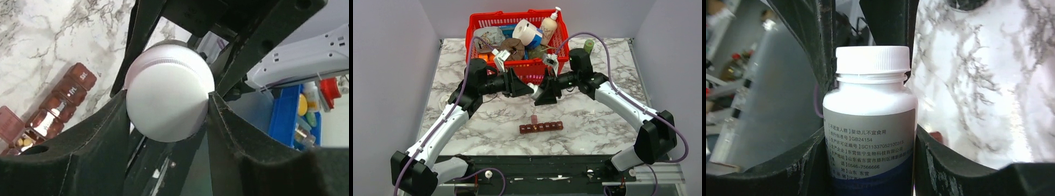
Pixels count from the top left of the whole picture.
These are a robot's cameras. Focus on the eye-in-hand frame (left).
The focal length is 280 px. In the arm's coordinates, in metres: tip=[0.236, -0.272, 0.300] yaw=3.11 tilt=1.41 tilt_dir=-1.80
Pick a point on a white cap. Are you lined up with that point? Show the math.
White cap: pixel (168, 93)
Spot straight below the gripper: (169, 97)
Error right in the image ≈ -0.015 m
Error up in the image ≈ -0.004 m
Image right, in the arm's axes = (cos(yaw), sin(yaw)) = (cos(3.11), sin(3.11)) = (-1.000, 0.032)
Image up, in the arm's axes = (-sin(yaw), cos(yaw)) = (-0.032, -1.000)
Move = error right × image right + error up × image up = -0.015 × (-1.000, 0.032) + (-0.004) × (-0.032, -1.000) = (0.015, 0.004) m
New position = tip + move = (0.236, -0.272) + (0.015, 0.004) = (0.251, -0.268) m
Distance to move = √(0.015² + 0.004²) = 0.016 m
Lined up (within 0.02 m)? 0.016 < 0.02, so yes
